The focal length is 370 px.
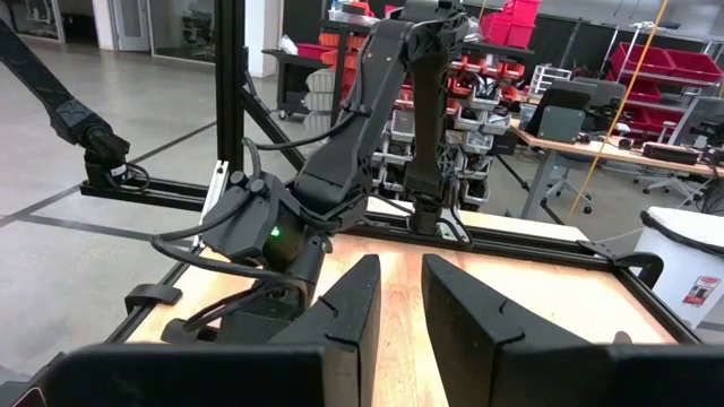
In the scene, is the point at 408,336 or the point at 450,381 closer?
the point at 450,381

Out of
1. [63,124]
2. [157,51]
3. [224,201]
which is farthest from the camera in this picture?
[157,51]

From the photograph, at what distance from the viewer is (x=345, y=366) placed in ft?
0.15

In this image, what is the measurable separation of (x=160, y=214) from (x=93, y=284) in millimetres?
682

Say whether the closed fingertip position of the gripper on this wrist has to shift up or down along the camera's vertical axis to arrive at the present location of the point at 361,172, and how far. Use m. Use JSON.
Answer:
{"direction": "up", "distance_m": 0.052}

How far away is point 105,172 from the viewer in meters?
0.65

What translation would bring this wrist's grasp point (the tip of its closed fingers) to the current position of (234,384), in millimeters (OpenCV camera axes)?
(-23, -1, -74)

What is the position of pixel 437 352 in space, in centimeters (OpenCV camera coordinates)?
(1.8, 3.6, 9.0)

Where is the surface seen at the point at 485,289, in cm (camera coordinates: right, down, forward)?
(2.6, 1.8, 7.9)

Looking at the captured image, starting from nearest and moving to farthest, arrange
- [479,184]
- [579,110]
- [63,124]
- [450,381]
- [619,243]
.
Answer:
[450,381] < [63,124] < [579,110] < [479,184] < [619,243]

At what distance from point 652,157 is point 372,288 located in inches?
108.03

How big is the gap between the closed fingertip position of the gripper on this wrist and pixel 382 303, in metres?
0.42

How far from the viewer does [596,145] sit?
84.34 inches

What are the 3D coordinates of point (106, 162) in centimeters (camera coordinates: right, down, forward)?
(-46.0, -7.9, 64.7)

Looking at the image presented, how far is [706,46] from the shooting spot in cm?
406.5

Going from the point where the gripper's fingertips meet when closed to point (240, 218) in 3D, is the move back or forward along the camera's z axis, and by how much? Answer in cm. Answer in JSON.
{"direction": "forward", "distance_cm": 17.9}

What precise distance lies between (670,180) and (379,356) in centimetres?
486.9

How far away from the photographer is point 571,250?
2.335 feet

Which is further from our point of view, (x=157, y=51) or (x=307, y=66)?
(x=157, y=51)

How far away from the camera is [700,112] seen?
337.5 centimetres

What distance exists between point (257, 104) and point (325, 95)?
7.239 ft

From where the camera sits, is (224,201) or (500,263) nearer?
(224,201)

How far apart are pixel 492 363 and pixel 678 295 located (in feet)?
7.38

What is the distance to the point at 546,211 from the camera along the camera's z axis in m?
3.12

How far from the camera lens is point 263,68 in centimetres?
490.5

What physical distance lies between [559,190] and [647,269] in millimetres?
3153

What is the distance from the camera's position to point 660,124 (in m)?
3.70
